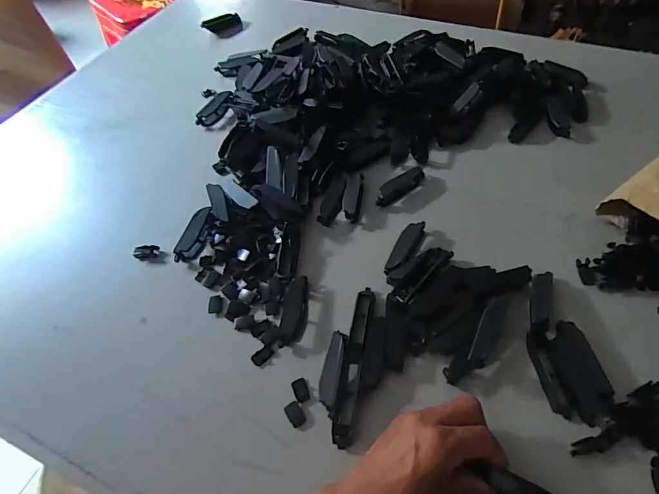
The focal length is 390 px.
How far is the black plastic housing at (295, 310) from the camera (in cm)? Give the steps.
Opposite edges: (300, 275), (288, 345)
Real span ≈ 7.0 cm
Span in the image = √((300 - 288)² + (345 - 275)²) = 71 px
Depth = focal length × real span / span in the image = 390 × 7.0 / 71 = 38.5 cm
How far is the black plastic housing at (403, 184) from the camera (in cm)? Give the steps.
Opposite edges: (376, 201), (423, 172)
Real span ≈ 6.8 cm
Span in the image = √((423 - 376)² + (201 - 172)²) = 55 px
Depth = focal length × real span / span in the image = 390 × 6.8 / 55 = 48.2 cm
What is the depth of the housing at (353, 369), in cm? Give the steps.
Opposite edges: (366, 288), (338, 448)
Real span ≈ 15.2 cm
Span in the image = √((366 - 338)² + (448 - 288)²) = 162 px
Depth = focal length × real span / span in the image = 390 × 15.2 / 162 = 36.6 cm
